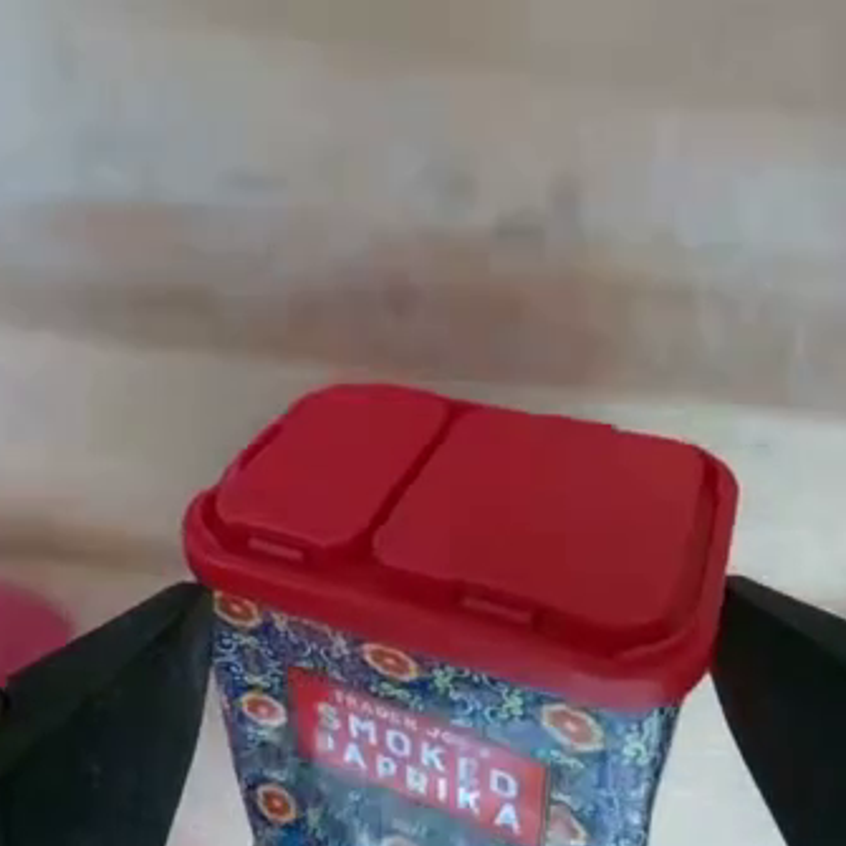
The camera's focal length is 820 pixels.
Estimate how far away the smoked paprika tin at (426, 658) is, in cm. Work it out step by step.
Physical size ≈ 5.6 cm
Edge pixels: (215, 627), (680, 697)
Apparent size = sqrt((680 - 215)^2 + (697 - 627)^2) = 470 px
Depth = focal length * physical size / apparent size = 820 * 5.6 / 470 = 9.8 cm
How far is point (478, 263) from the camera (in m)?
0.121
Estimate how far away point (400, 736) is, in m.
0.102
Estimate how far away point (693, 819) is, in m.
0.200
